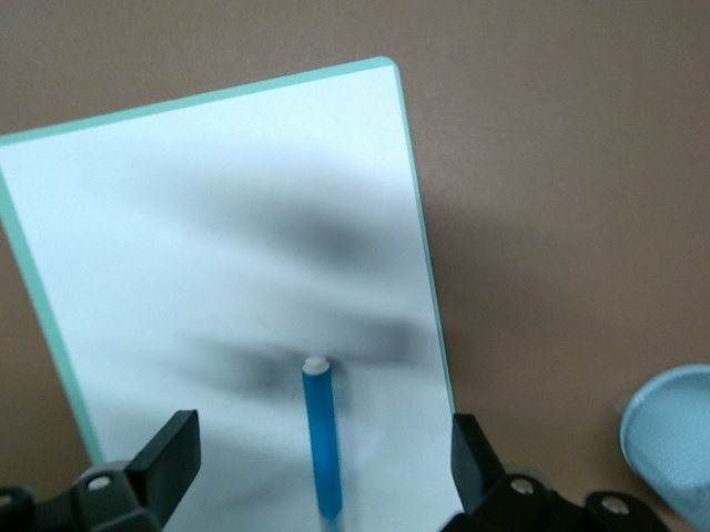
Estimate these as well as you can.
Q1. How much distance separates the camera from the surface at x=606, y=217?
A1. Around 23.6 centimeters

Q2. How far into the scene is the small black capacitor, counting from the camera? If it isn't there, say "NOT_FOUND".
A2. NOT_FOUND

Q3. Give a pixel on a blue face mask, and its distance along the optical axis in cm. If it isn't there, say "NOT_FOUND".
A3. NOT_FOUND

Q4. At which pixel can you see the blue marker, and how far away, in cm? If it isn't there, say "NOT_FOUND".
A4. x=320, y=443, 24.4 centimeters

